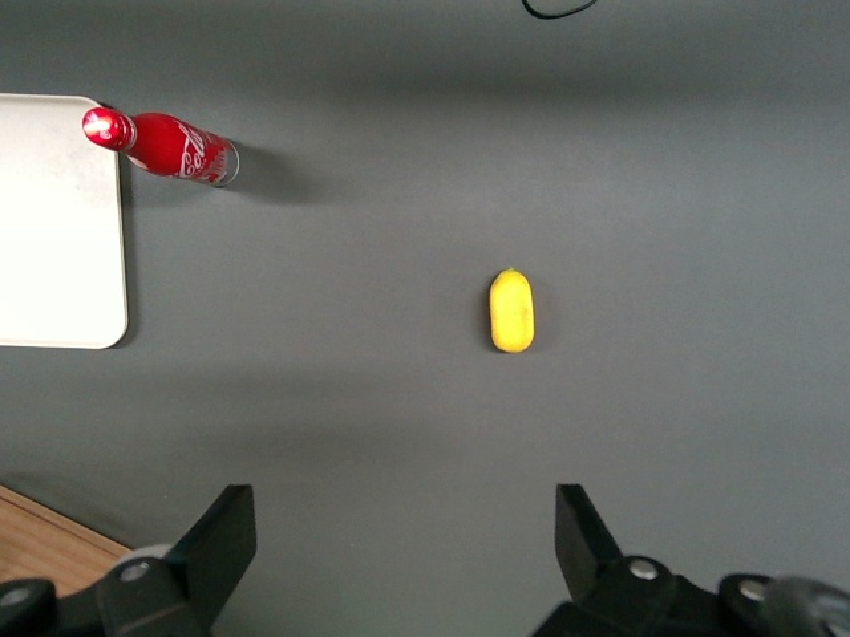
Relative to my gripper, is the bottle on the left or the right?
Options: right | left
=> left
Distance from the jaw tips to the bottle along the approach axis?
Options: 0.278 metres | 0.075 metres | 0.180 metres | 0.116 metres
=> 0.278 metres
